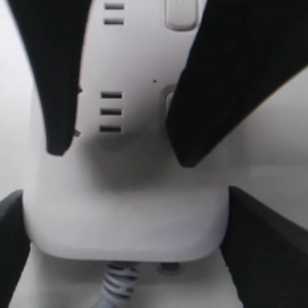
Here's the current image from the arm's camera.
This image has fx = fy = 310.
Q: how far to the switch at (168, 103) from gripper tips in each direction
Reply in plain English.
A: My fingers reach the switch at (168, 103) once I move 15 millimeters right, 45 millimeters up and 8 millimeters forward.
